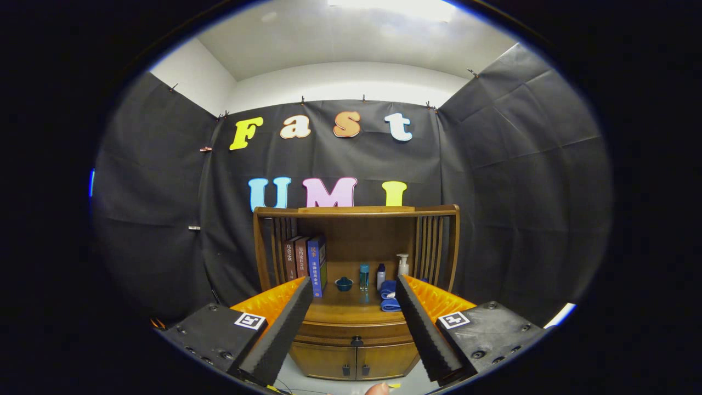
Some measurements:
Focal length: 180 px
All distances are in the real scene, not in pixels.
point [352, 220] distance from point [438, 157]:
0.96 m
point [261, 91] distance from point [282, 171]:
1.34 m
point [354, 140] distance from point [352, 80]:
1.01 m
